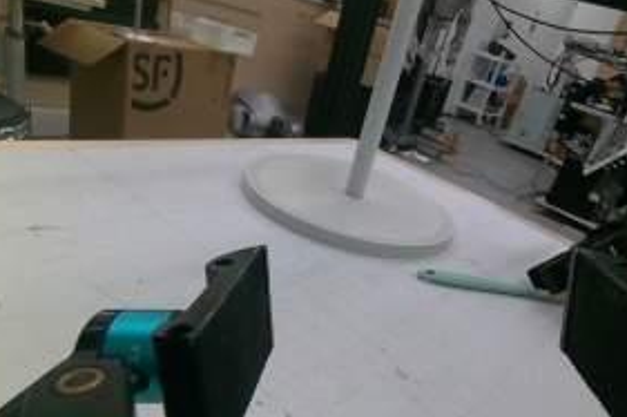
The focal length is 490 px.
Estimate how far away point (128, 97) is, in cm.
158.7
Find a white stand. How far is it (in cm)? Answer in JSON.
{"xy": [384, 219], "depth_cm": 43.6}
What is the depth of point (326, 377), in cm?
24.6
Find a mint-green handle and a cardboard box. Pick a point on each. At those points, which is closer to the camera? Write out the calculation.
Mint-green handle: at (447, 277), depth ≈ 38.3 cm
Cardboard box: at (150, 88), depth ≈ 165.3 cm
Depths: 38.3 < 165.3
Closer: mint-green handle
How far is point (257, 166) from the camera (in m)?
0.46
